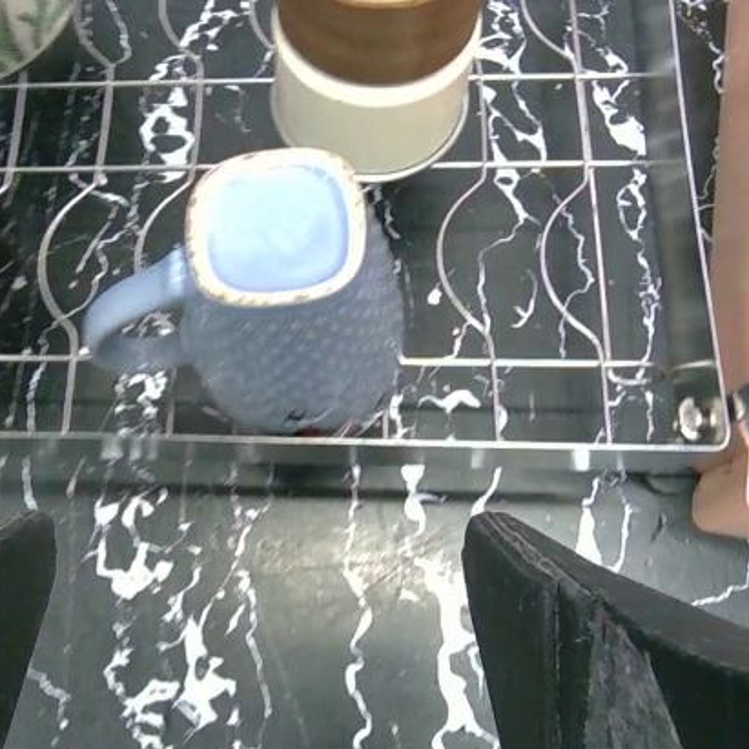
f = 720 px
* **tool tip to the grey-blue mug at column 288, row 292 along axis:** 5.1cm
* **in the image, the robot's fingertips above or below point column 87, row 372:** below
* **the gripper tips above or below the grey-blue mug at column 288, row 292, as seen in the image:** below
